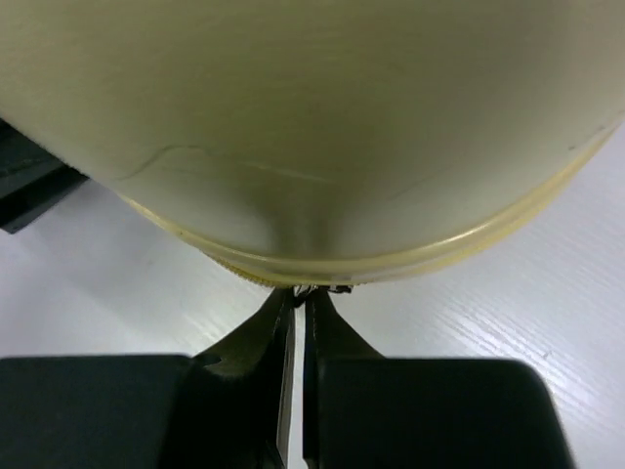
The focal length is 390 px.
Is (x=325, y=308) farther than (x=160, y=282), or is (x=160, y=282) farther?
(x=160, y=282)

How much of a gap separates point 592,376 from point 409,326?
92 millimetres

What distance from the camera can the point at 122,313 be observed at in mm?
246

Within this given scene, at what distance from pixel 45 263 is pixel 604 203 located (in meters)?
0.352

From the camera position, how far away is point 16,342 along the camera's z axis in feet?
0.834

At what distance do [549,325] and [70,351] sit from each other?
28.7cm

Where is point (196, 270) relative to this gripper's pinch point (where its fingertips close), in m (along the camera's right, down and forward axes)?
(-0.068, 0.001, 0.093)

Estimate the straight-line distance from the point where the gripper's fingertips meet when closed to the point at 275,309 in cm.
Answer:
4.1

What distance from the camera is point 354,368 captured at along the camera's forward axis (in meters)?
0.032

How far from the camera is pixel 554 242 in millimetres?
206

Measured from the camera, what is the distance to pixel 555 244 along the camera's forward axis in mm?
206

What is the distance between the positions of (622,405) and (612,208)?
0.330 feet

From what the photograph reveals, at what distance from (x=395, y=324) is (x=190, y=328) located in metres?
0.123

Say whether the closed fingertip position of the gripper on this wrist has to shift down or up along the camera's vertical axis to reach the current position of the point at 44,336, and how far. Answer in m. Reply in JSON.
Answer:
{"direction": "down", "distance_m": 0.047}

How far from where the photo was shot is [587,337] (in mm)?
194

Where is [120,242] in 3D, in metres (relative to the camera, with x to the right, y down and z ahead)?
(-0.130, 0.004, 0.258)

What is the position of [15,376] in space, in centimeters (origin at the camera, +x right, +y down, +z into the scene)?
(-2.5, 1.2, 3.2)

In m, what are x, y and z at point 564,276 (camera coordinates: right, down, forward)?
(0.135, 0.021, 0.202)

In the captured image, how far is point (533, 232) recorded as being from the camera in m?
0.209

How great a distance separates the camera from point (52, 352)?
0.814 feet

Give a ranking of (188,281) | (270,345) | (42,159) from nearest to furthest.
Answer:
(270,345), (42,159), (188,281)

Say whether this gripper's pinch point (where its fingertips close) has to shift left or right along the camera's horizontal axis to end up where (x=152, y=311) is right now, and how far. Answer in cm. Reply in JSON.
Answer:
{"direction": "left", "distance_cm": 9.7}

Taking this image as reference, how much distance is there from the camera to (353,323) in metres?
0.217

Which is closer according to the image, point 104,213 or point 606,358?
point 606,358

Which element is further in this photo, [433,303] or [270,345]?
[433,303]

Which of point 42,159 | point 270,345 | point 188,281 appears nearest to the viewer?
point 270,345

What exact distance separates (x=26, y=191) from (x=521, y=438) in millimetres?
198
